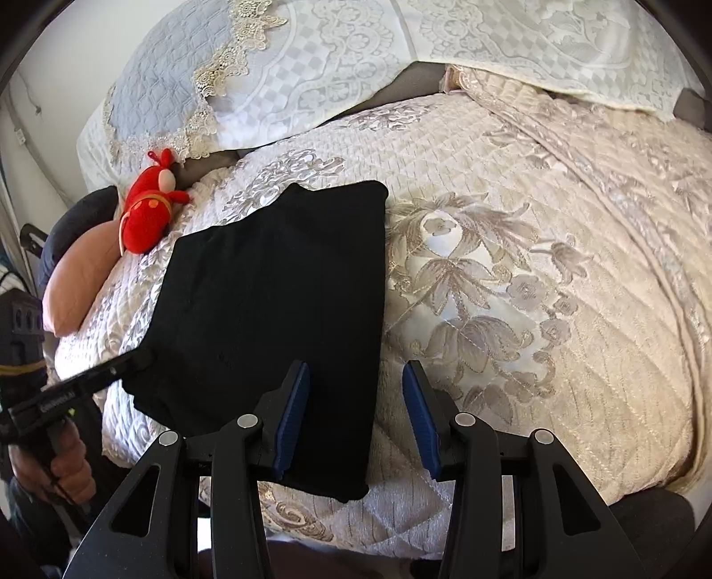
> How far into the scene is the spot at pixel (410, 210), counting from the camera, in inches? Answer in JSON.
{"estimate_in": 7.8}
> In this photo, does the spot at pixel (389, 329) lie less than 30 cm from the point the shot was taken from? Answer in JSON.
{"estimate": true}
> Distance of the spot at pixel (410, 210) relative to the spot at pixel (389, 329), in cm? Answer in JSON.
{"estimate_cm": 10.0}
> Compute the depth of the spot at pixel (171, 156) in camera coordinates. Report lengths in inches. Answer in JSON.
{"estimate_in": 20.2}
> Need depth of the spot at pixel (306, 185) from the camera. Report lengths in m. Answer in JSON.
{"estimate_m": 0.292}
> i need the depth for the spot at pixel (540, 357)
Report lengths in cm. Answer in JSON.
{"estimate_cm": 10.5}
